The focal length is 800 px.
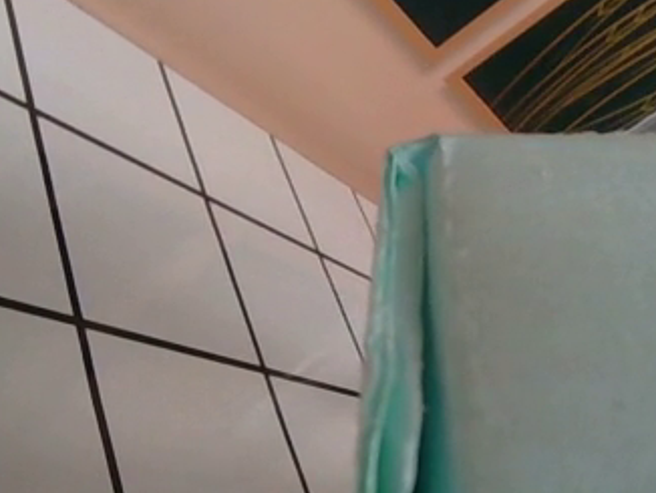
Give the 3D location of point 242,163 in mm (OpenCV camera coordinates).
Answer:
(-48, -46, 464)

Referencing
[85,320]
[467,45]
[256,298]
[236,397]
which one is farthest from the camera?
[467,45]

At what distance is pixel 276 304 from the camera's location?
0.396 m

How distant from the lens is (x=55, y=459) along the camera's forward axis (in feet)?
0.749

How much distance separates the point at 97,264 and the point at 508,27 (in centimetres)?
38.8

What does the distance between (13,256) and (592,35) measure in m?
0.492

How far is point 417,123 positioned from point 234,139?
0.197 metres

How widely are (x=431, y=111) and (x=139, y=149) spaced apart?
30.1 centimetres

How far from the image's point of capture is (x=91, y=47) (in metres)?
0.398

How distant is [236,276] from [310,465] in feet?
0.320

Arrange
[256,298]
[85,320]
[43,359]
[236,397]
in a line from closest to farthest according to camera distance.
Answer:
[43,359] < [85,320] < [236,397] < [256,298]

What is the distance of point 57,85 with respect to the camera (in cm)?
35.0

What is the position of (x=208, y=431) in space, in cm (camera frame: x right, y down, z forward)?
(-4.4, 6.8, 29.3)

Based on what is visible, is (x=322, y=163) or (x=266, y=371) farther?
(x=322, y=163)

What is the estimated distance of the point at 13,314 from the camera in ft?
0.820

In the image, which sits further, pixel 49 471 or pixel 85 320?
pixel 85 320

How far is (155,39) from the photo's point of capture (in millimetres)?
464

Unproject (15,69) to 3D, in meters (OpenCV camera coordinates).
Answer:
(-0.124, -0.070, 0.332)

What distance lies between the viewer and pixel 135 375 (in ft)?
0.914

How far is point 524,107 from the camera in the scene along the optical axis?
65.9 centimetres

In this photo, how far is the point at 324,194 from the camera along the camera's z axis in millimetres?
553

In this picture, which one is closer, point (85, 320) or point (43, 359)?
point (43, 359)

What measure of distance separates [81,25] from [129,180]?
0.098 meters
